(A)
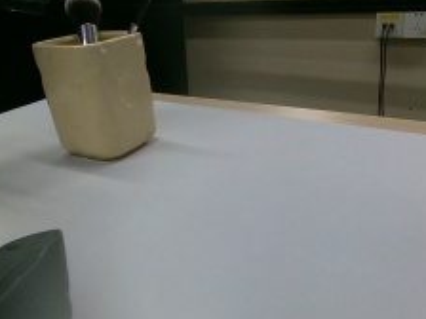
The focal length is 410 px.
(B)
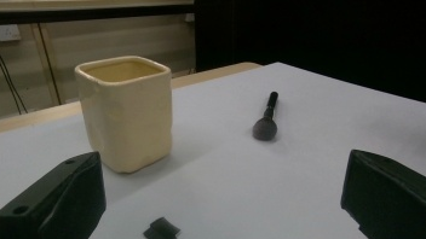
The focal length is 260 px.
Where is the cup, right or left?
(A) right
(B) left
(B)

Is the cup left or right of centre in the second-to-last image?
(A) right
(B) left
(B)

